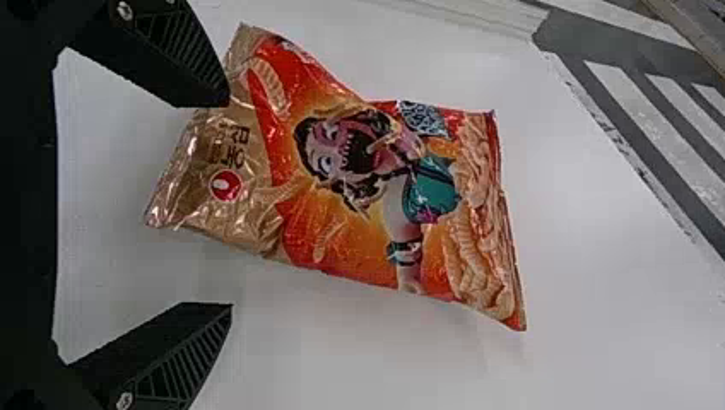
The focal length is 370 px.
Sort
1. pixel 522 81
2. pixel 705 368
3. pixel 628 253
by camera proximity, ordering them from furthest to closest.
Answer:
pixel 522 81
pixel 628 253
pixel 705 368

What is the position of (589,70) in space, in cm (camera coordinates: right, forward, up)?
(169.4, 282.8, 102.0)

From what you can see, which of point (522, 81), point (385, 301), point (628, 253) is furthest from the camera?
point (522, 81)

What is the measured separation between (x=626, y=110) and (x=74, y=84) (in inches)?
128.17

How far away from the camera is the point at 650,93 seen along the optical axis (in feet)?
10.171

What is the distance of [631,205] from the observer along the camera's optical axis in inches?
16.20

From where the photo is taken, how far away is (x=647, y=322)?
0.313 metres

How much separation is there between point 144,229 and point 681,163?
3.253 meters

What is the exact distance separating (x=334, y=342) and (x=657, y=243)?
1.224 ft

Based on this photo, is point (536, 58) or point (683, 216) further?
point (683, 216)

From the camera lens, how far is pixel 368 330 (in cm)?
21.6

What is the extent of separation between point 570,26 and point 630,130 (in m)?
1.350

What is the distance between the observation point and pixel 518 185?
354 mm

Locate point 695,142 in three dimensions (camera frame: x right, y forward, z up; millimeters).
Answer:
(2526, 2847, 472)

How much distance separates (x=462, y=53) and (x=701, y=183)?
9.544ft

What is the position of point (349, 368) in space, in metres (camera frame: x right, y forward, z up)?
(-0.010, 0.198, -0.088)

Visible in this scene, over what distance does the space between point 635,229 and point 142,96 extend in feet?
1.518

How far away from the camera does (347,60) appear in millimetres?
361

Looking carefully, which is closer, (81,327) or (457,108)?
(81,327)

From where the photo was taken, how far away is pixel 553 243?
324 mm

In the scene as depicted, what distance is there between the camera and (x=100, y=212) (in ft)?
0.644

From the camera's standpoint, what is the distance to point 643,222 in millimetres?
401

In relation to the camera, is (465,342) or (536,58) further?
(536,58)
